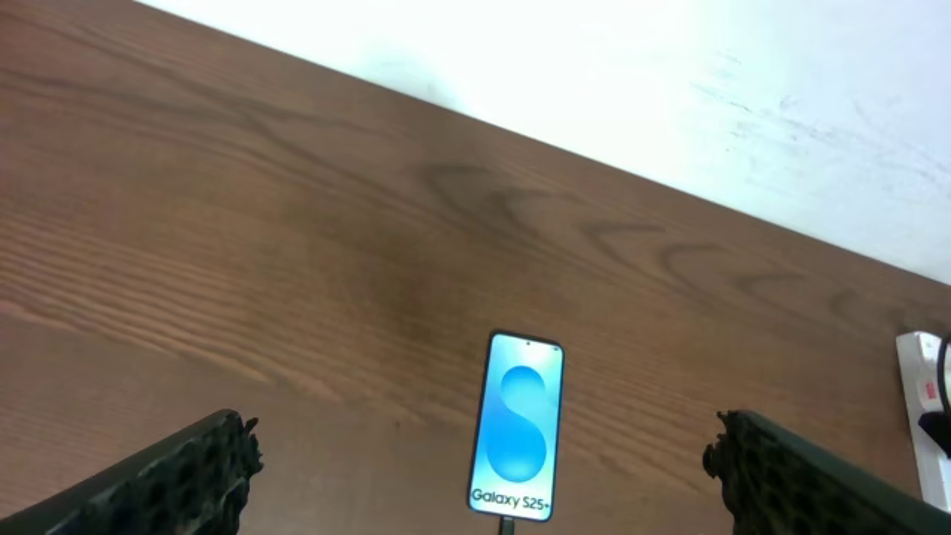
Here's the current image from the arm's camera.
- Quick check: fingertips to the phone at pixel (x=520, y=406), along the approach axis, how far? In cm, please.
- Roughly 27.3 cm.
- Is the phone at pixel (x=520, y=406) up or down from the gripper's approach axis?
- Down.
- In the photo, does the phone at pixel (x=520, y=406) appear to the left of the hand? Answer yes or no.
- No.
